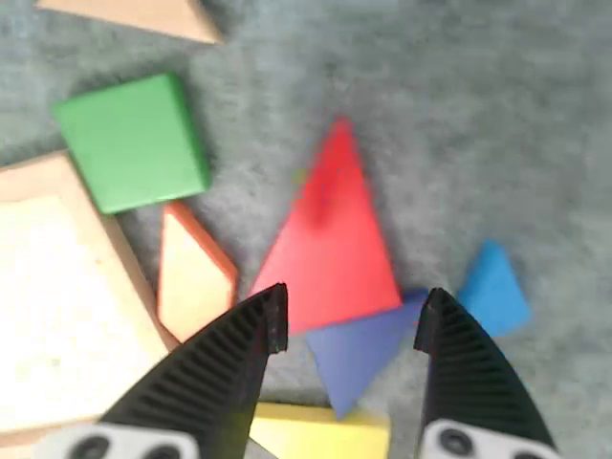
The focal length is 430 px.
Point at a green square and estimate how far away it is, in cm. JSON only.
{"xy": [132, 142], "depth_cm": 13.0}
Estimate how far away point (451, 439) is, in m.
0.073
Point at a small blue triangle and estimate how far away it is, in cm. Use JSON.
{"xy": [493, 288], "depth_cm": 14.6}
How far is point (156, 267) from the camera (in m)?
0.159
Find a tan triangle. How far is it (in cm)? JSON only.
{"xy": [143, 14], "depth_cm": 11.5}
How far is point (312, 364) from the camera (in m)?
0.179
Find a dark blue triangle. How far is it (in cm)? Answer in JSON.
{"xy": [359, 348], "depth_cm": 16.8}
